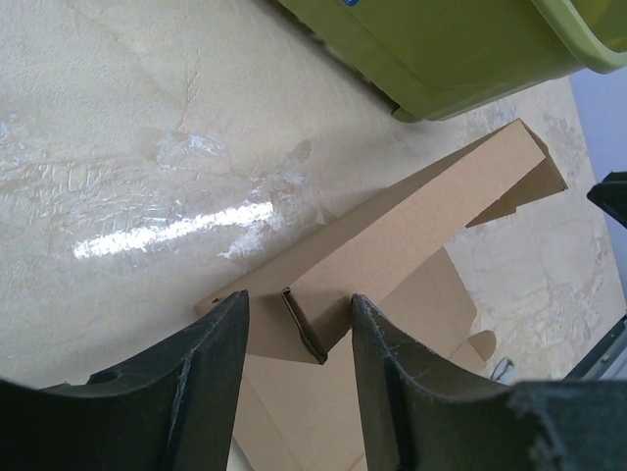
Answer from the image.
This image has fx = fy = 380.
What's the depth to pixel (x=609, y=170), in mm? 629mm.
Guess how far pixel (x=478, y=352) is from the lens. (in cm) 38.8cm.
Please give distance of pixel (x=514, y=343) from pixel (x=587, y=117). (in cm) 44.3cm.
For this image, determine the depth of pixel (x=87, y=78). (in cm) 22.4cm.
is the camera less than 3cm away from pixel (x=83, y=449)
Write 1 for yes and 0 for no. 0
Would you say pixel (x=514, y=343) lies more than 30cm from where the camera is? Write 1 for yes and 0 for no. 1
